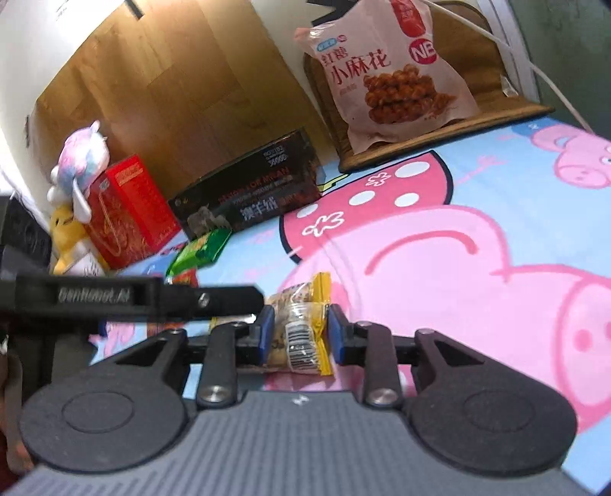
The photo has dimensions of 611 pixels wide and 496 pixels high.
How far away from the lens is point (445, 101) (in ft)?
1.104

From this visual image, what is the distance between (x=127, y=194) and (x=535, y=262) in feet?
1.953

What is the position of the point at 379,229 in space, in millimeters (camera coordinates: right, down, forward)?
(65, -12, 222)

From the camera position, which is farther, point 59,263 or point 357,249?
point 59,263

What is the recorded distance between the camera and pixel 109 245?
1.781 ft

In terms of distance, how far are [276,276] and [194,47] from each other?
464 millimetres

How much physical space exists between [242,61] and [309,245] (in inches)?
14.85

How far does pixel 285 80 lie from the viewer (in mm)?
439

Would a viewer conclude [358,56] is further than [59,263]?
No

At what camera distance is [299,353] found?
12.2 cm

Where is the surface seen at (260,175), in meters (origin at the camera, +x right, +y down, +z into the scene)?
(-0.046, -0.084, 0.336)

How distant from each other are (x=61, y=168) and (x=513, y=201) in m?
0.720

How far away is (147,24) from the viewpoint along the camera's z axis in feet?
1.265

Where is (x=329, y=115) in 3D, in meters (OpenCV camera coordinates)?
(0.056, -0.233, 0.476)

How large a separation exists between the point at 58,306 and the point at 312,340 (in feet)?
0.372

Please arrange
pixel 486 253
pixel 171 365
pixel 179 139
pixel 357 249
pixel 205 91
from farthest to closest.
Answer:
pixel 179 139, pixel 205 91, pixel 357 249, pixel 486 253, pixel 171 365

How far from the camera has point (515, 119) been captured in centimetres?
27.4

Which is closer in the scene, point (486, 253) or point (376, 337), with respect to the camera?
point (376, 337)

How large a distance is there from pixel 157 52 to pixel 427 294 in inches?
23.91

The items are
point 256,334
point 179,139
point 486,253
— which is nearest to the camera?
point 256,334

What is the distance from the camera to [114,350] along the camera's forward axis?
0.257 m

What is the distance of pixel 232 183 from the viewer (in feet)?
1.133

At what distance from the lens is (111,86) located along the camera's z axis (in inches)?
18.11
